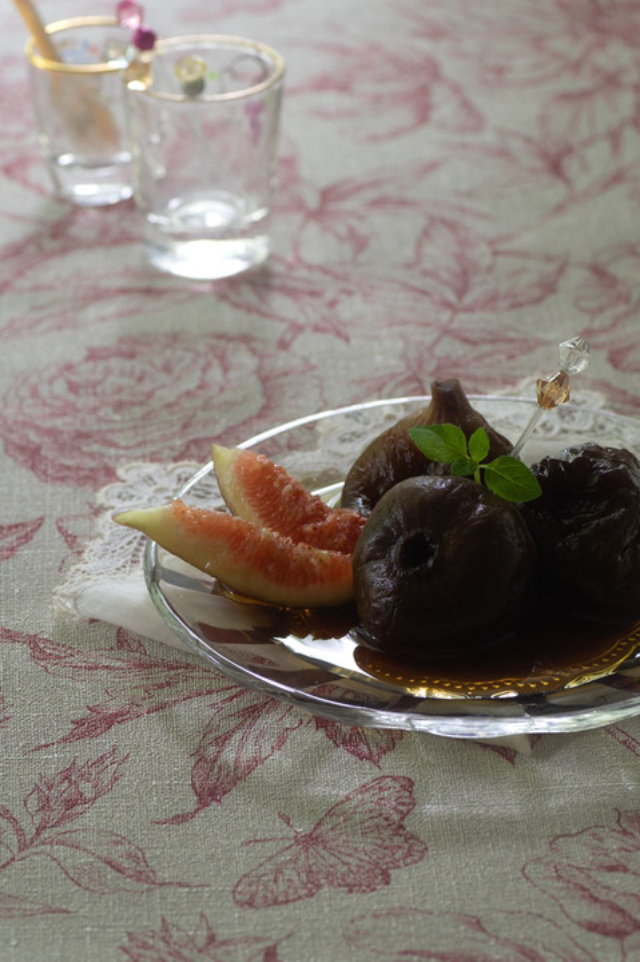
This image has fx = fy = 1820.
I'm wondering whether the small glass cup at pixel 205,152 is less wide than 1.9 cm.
no
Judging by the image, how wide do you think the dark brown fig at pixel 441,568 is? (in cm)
4.3 cm
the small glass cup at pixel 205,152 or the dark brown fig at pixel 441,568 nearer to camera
the dark brown fig
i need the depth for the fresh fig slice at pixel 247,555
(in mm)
429 mm
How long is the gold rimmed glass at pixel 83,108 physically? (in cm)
6.6 cm
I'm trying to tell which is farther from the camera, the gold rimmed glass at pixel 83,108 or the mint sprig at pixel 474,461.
the gold rimmed glass
